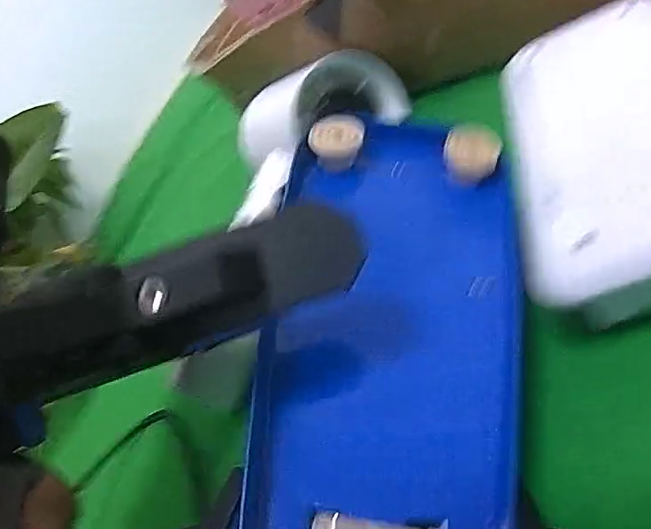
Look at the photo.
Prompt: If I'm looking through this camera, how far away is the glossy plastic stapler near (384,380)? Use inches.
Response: 4.0 in

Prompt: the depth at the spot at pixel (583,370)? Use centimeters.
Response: 10.5 cm

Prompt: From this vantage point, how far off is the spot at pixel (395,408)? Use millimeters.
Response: 99 mm

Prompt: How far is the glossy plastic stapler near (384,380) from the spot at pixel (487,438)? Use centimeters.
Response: 2.3 cm

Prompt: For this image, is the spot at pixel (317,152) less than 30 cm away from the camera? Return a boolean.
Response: true

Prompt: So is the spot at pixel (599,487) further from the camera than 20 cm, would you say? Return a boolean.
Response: false

